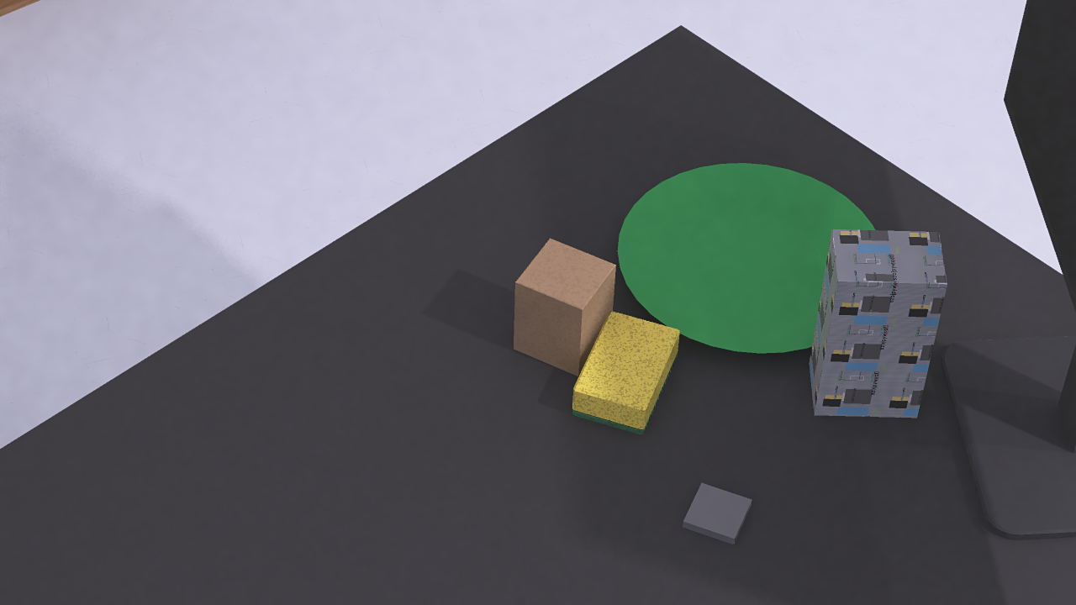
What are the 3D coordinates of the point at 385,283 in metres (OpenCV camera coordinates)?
(-0.140, -0.017, 2.063)

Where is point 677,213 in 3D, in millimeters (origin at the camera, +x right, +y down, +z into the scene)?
(131, -84, 2122)

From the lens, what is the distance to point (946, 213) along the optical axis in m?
2.148

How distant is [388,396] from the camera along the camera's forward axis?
1.969 meters

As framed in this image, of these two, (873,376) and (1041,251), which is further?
(1041,251)

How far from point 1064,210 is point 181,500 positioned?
2.564 feet

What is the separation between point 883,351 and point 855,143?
1.203 ft

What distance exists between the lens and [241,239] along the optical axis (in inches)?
129.49

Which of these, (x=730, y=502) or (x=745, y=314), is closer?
(x=730, y=502)

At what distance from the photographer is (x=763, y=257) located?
6.870 feet

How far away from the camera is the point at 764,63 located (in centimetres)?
359.5

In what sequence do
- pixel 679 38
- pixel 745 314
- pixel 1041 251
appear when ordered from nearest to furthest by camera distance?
pixel 745 314
pixel 679 38
pixel 1041 251

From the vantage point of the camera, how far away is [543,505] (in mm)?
1890

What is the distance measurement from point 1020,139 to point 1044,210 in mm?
90

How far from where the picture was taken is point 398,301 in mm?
2049

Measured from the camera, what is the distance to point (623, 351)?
1.965 m

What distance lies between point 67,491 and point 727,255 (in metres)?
0.641
